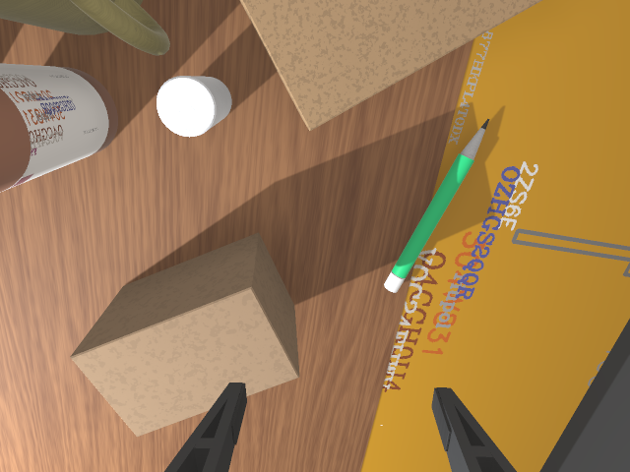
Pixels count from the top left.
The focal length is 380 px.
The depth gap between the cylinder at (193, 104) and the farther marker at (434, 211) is 9.3 cm.
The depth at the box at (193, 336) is 21.3 cm.
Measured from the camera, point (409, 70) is 18.3 cm away.
